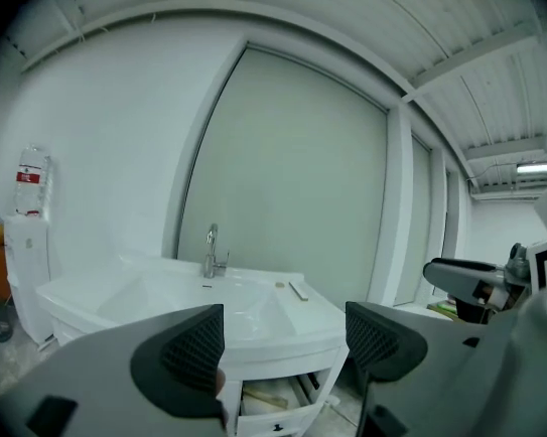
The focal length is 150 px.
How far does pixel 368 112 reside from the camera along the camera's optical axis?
118.1cm

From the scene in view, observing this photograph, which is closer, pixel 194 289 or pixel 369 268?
pixel 194 289

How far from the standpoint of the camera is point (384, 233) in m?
1.138

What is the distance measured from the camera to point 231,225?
2.954 ft

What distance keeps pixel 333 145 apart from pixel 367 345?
4.171 ft

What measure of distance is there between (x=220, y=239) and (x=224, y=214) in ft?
0.476

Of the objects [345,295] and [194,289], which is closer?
[194,289]

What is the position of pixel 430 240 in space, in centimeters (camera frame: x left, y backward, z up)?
(-197.1, -132.8, -24.2)

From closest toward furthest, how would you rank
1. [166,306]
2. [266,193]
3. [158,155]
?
[166,306], [158,155], [266,193]

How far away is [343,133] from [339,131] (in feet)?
0.104

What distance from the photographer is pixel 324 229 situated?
1.038 metres

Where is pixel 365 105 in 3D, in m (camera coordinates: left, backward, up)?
(-0.878, -1.174, 1.160)

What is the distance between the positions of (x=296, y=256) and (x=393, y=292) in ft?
3.253

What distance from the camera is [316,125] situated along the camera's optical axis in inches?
40.95

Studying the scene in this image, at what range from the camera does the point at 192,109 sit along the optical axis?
0.706 m

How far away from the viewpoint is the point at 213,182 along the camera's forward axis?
882mm

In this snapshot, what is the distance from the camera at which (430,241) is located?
4.350ft
